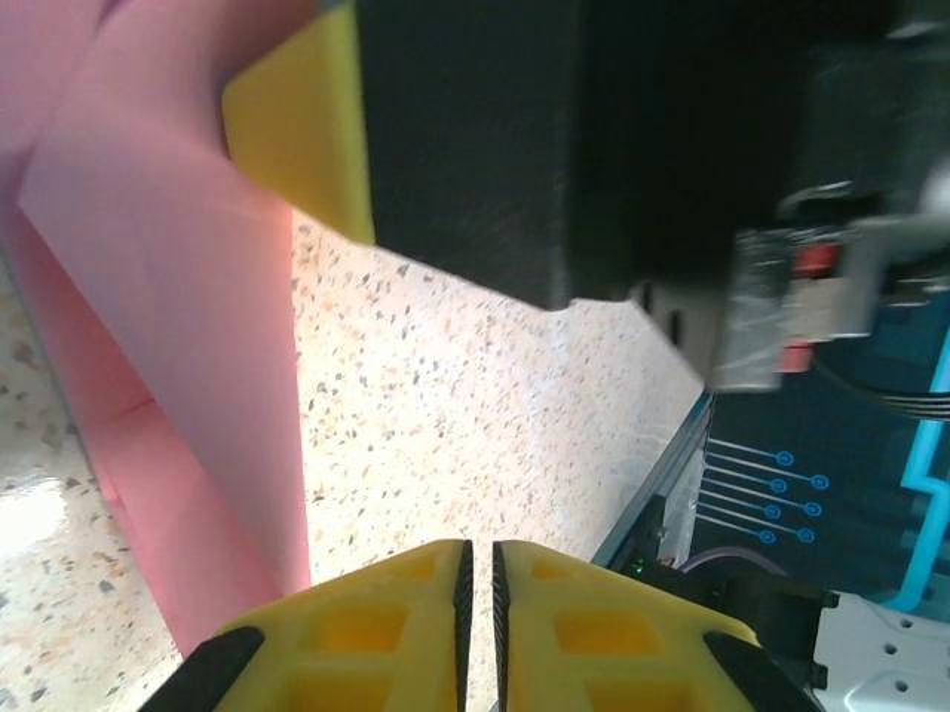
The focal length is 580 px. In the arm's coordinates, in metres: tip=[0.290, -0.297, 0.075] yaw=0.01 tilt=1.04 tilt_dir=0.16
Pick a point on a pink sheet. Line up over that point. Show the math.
Pink sheet: pixel (172, 248)
Where the gripper would land: (229, 462)
Gap right in the image ≈ -0.005 m
Gap up in the image ≈ 0.047 m
Image right, in the arm's axes = (cos(yaw), sin(yaw)) = (cos(0.01), sin(0.01)) = (1.000, 0.010)
Image up, in the arm's axes = (-sin(yaw), cos(yaw)) = (-0.010, 1.000)
Move = gap right × image right + gap up × image up = -0.005 × (1.000, 0.010) + 0.047 × (-0.010, 1.000) = (-0.005, 0.047) m
New position = tip + move = (0.290, -0.297) + (-0.005, 0.047) = (0.285, -0.250) m
Length of the move = √((-0.005)² + 0.047²) = 0.047 m
Lined up before the move (within 0.02 m)? 0.047 ≥ 0.02, so no
